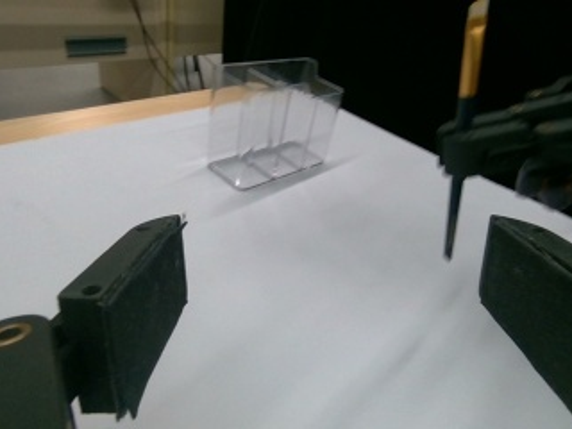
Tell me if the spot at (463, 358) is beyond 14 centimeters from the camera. yes
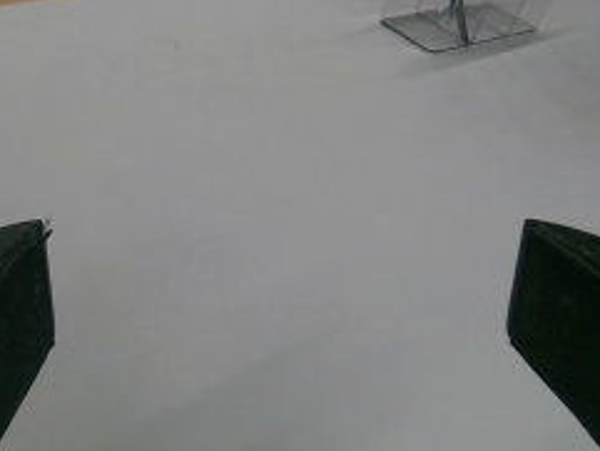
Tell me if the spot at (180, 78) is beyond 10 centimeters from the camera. yes
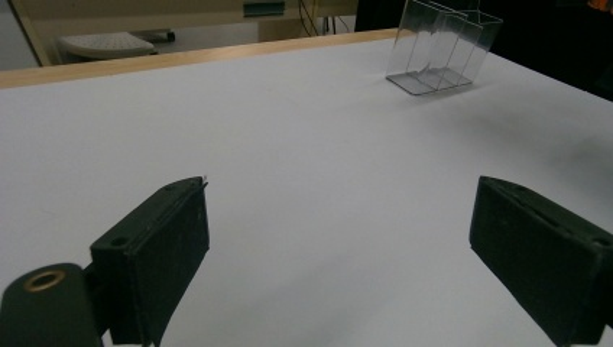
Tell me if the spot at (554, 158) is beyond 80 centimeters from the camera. no
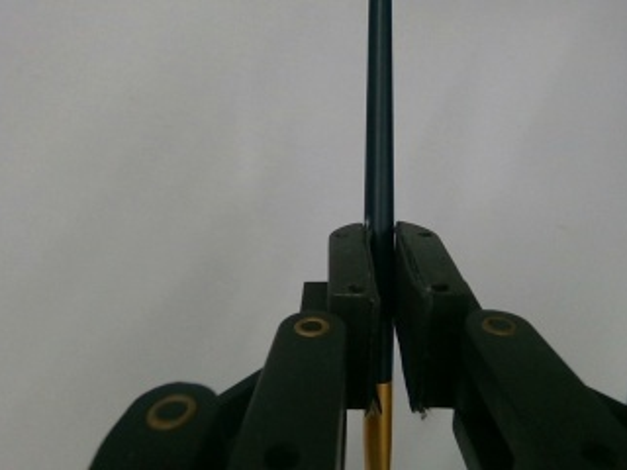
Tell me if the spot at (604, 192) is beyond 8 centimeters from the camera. yes
